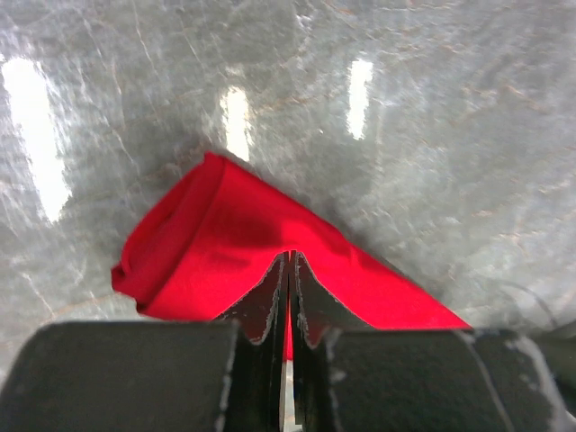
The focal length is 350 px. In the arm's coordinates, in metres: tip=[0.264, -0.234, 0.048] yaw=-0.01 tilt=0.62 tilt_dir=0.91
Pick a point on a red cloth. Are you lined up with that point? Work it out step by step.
Red cloth: pixel (202, 247)
Where the gripper would land if lowered vertically: (263, 230)
Error right in the image: about -0.030 m
Error up in the image: about -0.003 m
Image right, in the arm's axes = (cos(yaw), sin(yaw)) = (cos(-0.01), sin(-0.01)) = (1.000, -0.010)
Image up, in the arm's axes = (-sin(yaw), cos(yaw)) = (0.010, 1.000)
Move = error right * image right + error up * image up = -0.030 * (1.000, -0.010) + (-0.003) * (0.010, 1.000) = (-0.030, -0.003) m
New position = tip + move = (0.264, -0.234) + (-0.030, -0.003) = (0.234, -0.237) m
Distance to move = sqrt((-0.030)^2 + (-0.003)^2) = 0.030 m
Lined up (within 0.02 m)? 0.030 >= 0.02, so no
